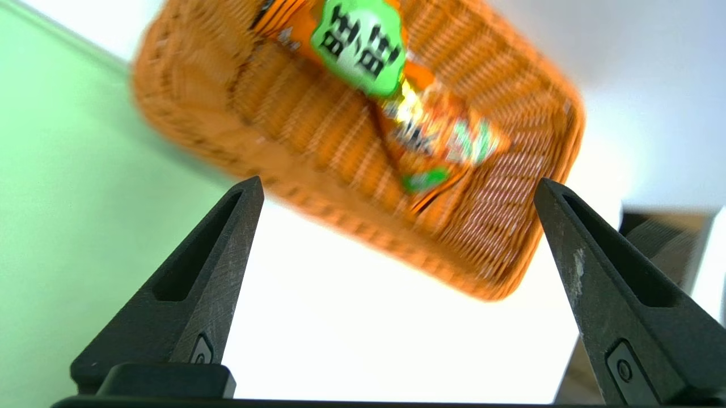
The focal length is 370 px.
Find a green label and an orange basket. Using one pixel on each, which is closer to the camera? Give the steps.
Green label: pixel (356, 40), depth ≈ 24.2 cm
Orange basket: pixel (243, 102), depth ≈ 28.8 cm
Compare the depths: 24.2 < 28.8
Answer: green label
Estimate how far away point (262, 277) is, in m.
0.30
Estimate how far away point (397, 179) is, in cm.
33.4
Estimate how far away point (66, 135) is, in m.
0.25
